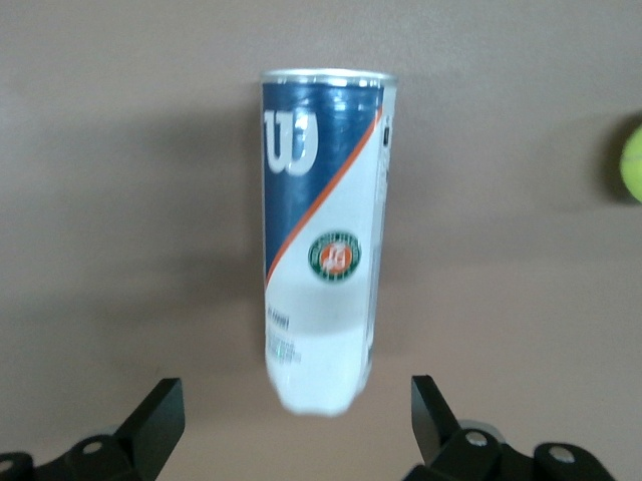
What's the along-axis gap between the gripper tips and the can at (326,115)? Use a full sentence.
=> The axial distance from the jaws to the can at (326,115) is 1.7 in.
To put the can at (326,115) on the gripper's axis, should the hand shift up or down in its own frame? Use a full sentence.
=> To aim directly at the can at (326,115), the end effector must shift, in its own frame, up.
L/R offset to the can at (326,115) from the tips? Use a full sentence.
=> I need to move sideways to line up with the can at (326,115), and the move is 0.5 in right.
